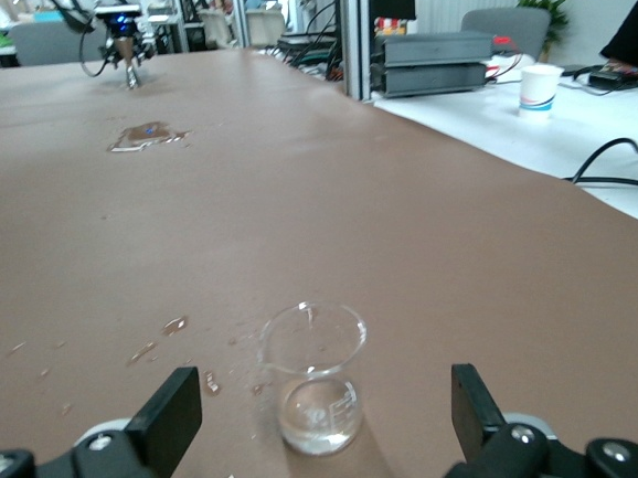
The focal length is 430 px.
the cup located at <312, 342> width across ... 0.050 m.
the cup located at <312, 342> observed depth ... 0.281 m.
